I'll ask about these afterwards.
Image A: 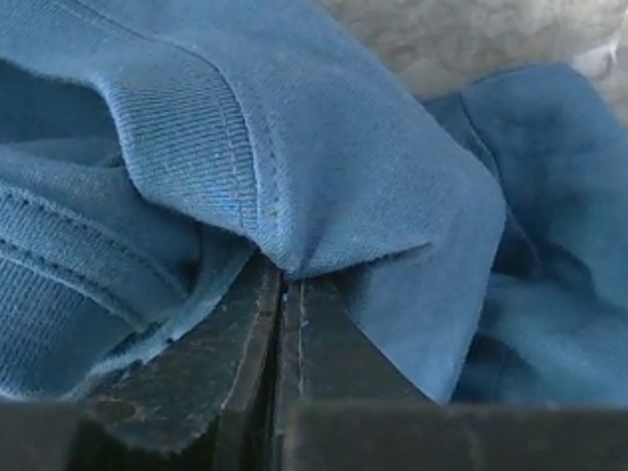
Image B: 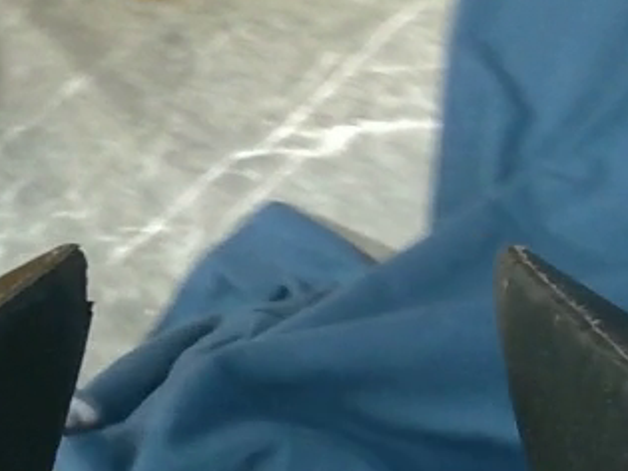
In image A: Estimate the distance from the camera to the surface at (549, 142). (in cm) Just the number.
18.5
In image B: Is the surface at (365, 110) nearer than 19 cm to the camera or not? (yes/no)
no
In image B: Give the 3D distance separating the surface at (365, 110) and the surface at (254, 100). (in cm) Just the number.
7.4
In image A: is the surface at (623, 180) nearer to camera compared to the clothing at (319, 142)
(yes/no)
no
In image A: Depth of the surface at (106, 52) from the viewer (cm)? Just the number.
14.6
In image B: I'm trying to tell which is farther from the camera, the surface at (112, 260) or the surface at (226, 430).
surface at (112, 260)
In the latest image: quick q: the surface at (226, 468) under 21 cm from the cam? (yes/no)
no
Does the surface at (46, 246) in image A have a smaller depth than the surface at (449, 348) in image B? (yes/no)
yes
